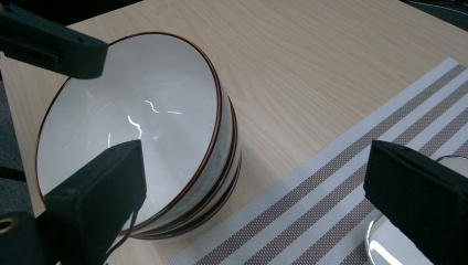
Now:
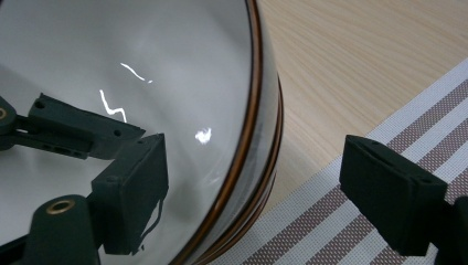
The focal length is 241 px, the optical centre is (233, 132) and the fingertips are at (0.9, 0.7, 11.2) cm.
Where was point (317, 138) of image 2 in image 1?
[281, 154]
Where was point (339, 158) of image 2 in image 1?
[297, 169]
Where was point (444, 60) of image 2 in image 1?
[382, 94]
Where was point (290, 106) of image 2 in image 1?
[262, 129]
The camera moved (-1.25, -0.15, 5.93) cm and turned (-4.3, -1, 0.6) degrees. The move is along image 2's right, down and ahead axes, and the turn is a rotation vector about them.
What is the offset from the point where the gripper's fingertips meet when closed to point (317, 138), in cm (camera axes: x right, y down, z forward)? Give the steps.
Same point in image 1: (281, 154)
Lens distortion: small
Without the rotation = (281, 154) rotated by (4.3, 1, -0.6) degrees = (285, 135)
Parallax in x = 285 - 317 = -32 px
Pixels from centre = 285 - 233 = 52 px
Depth = (focal length · move right - pixels from centre · move ahead) / parallax = (241 · (-1.25) - 52 · 5.93) / (-32) = (-301.25 - 308.36) / (-32) = -609.61 / (-32) = 19.1 cm
Right of the camera = (x - centre x) · depth / focal length = (317 - 233) · 19.1 / 241 = 6.7 cm
Down from the camera = (y - centre y) · depth / focal length = (138 - 132) · 19.1 / 241 = 0.5 cm
From the fingertips = (right, down, depth) - fingertips = (6.7, 0.5, 19.1) - (0.9, 0.7, 11.2) = (5.8, -0.2, 7.9) cm
Is that point where the fingertips would close? no
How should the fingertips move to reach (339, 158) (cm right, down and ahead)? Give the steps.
Same point in image 1: (297, 169)
Lens distortion: small
Without the rotation = (297, 169) rotated by (4.3, 1, -0.6) degrees = (301, 150)
Parallax in x = 301 - 339 = -38 px
Pixels from centre = 301 - 233 = 68 px
Depth = (focal length · move right - pixels from centre · move ahead) / parallax = (241 · (-1.25) - 68 · 5.93) / (-38) = (-301.25 - 403.24) / (-38) = -704.49 / (-38) = 18.5 cm
Right of the camera = (x - centre x) · depth / focal length = (339 - 233) · 18.5 / 241 = 8.1 cm
Down from the camera = (y - centre y) · depth / focal length = (158 - 132) · 18.5 / 241 = 2.0 cm
From the fingertips = (right, down, depth) - fingertips = (8.1, 2.0, 18.5) - (0.9, 0.7, 11.2) = (7.2, 1.3, 7.3) cm
Is that point where the fingertips would close? no
